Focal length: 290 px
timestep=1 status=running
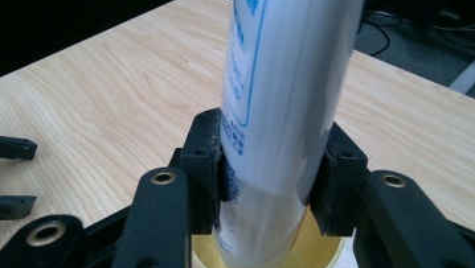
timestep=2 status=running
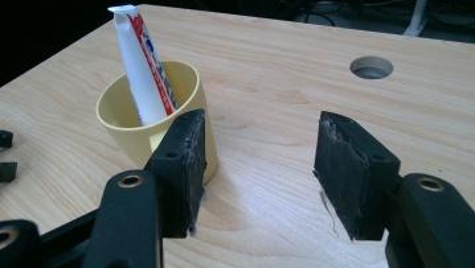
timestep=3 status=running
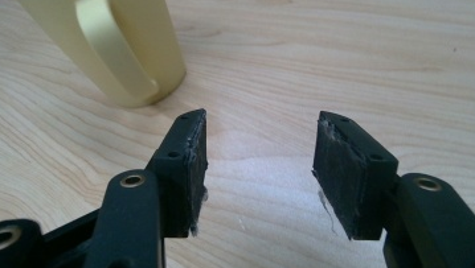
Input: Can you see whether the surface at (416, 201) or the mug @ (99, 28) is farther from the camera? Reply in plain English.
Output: Of the surface at (416, 201) and the mug @ (99, 28), the more remote from the camera is the mug @ (99, 28).
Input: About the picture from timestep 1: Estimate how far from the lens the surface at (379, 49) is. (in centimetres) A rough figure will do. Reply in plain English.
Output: Looking through the camera, the surface at (379, 49) is about 152 centimetres away.
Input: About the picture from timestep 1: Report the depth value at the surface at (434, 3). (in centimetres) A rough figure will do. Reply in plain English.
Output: Looking through the camera, the surface at (434, 3) is about 124 centimetres away.
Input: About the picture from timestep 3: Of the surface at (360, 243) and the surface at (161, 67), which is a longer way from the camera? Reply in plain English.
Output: Of the surface at (360, 243) and the surface at (161, 67), the more remote from the camera is the surface at (161, 67).
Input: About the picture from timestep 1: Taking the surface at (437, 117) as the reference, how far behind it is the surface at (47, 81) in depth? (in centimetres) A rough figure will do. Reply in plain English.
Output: The additional distance from the camera to the surface at (47, 81), beyond the surface at (437, 117), is 8 centimetres.
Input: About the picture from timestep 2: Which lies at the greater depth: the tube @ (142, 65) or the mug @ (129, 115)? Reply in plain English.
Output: Of the tube @ (142, 65) and the mug @ (129, 115), the one with the larger depth is the mug.
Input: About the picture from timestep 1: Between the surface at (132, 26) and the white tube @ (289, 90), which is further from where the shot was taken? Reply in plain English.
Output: Comparing the white tube @ (289, 90) with the surface at (132, 26), the object at greater depth is the surface at (132, 26).
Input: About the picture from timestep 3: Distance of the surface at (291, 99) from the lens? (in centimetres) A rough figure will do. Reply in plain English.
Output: The depth of the surface at (291, 99) is 20 centimetres.
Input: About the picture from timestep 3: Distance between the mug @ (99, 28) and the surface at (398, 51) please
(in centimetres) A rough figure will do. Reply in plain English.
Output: The real-world distance between the mug @ (99, 28) and the surface at (398, 51) is approximately 20 centimetres.
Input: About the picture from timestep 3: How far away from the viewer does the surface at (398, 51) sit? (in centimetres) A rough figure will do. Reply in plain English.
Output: The estimated depth of the surface at (398, 51) from the camera is 21 centimetres.
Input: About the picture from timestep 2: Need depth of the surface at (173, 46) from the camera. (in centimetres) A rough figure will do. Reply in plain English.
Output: The estimated depth of the surface at (173, 46) from the camera is 49 centimetres.
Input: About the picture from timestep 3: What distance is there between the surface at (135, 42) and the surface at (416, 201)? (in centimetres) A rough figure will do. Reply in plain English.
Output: The 3D distance between the surface at (135, 42) and the surface at (416, 201) comes to 17 centimetres.
